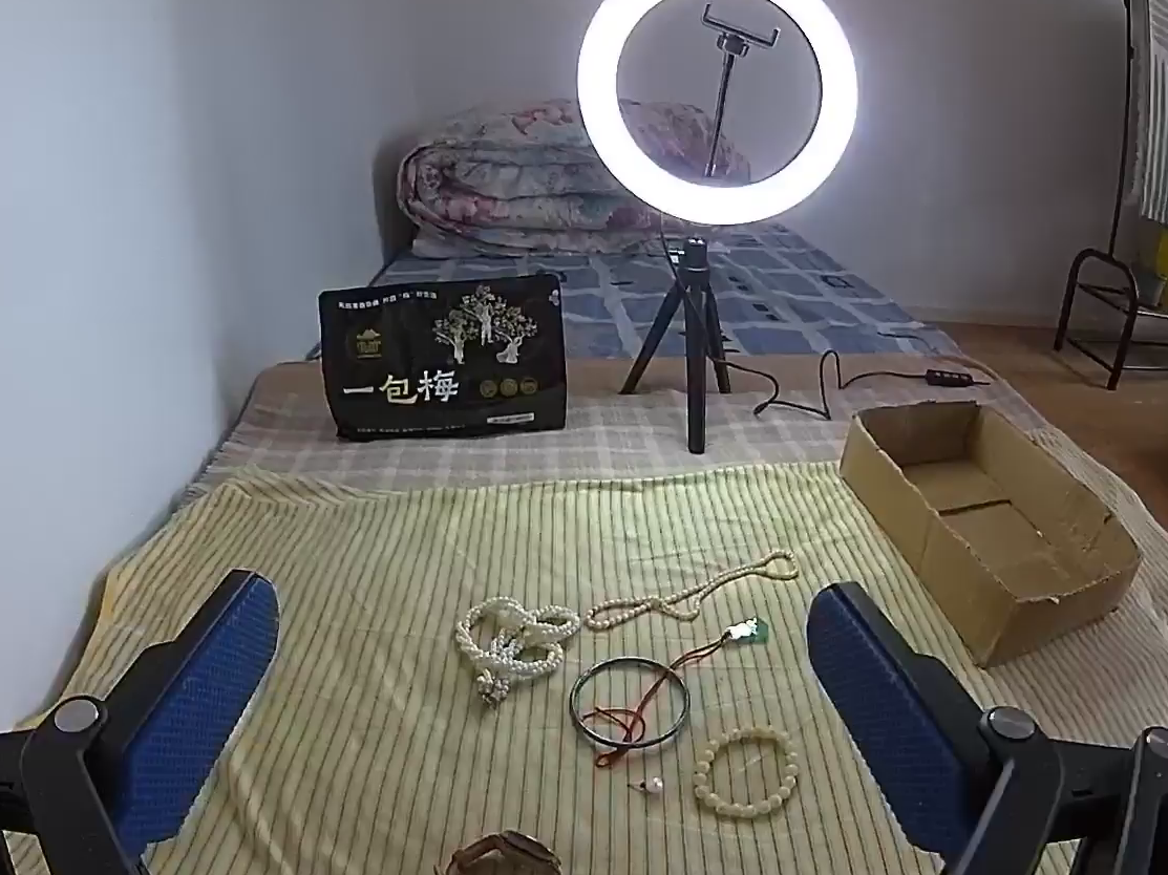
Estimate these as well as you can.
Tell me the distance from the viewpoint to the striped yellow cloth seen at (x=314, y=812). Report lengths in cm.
Its depth is about 27.2 cm.

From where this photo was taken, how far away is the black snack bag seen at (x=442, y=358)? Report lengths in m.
Maybe 0.613 m.

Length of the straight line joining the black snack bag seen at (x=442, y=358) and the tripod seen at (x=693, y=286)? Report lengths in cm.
About 25.1 cm, straight-line.

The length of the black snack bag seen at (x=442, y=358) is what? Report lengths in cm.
I'd guess 23.4 cm.

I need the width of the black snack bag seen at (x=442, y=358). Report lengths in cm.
I'd put it at 14.8 cm.

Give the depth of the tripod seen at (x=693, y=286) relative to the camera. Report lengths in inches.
24.0 in, roughly.

